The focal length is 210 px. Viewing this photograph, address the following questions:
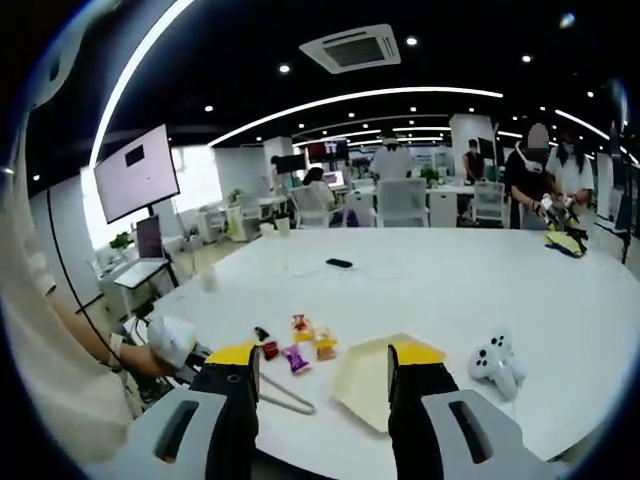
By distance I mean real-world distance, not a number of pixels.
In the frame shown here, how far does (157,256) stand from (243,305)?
65.7cm

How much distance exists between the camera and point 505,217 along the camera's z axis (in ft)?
6.758

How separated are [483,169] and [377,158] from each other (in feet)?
8.003

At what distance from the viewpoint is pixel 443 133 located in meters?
4.656

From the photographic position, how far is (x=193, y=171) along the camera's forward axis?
4.401 m

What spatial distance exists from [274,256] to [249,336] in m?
0.566

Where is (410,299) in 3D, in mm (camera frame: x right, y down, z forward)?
(241, 144, 546)

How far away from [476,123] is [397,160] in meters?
3.989

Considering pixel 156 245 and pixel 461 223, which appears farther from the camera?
pixel 461 223

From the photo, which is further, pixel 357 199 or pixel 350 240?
pixel 357 199

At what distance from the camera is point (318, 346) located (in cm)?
39.8

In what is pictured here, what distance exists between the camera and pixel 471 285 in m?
0.535

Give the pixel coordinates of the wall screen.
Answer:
(134, 172)

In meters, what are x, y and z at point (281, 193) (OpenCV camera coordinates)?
(-0.925, -1.184, 4.416)

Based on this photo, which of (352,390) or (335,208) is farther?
(335,208)

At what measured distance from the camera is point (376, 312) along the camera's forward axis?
522 mm

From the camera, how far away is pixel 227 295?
706mm

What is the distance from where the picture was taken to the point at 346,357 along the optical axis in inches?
14.61
